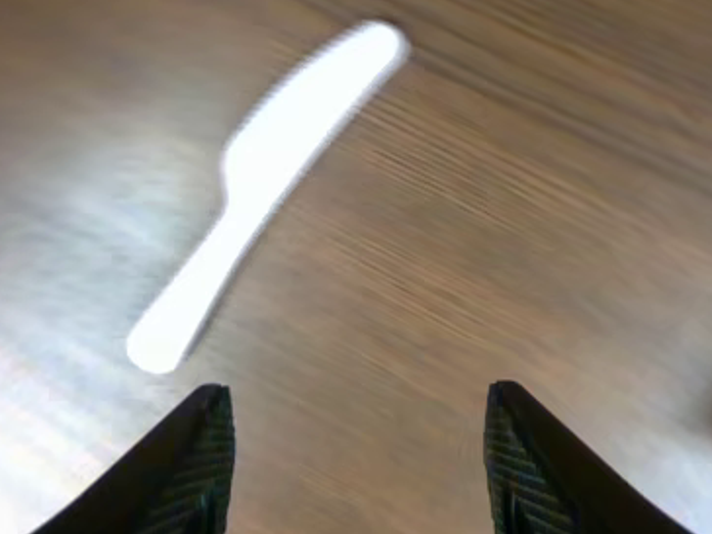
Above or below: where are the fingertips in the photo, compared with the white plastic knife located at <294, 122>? below
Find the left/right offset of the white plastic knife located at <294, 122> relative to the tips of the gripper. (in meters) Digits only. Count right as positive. -0.02
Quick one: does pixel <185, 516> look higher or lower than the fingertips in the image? lower
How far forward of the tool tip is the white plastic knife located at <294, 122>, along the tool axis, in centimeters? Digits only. 12
